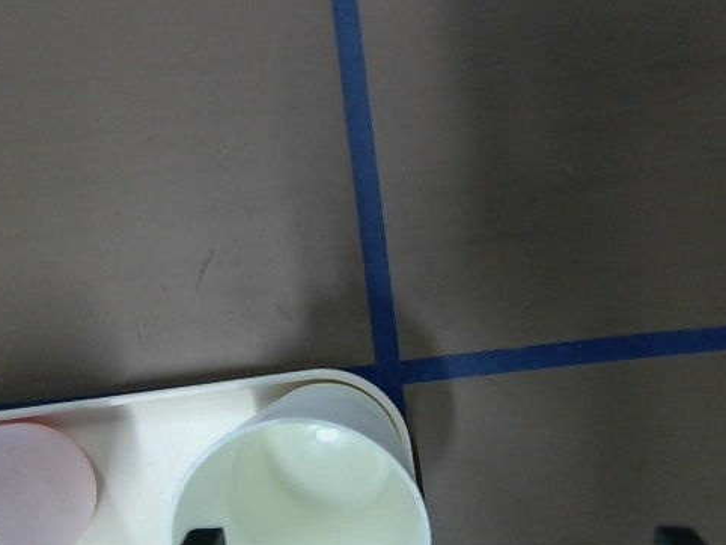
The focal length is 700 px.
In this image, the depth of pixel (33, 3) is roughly 26.3cm.
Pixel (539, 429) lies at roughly 27.0cm from the camera.
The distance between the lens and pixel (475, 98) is 25.8cm.
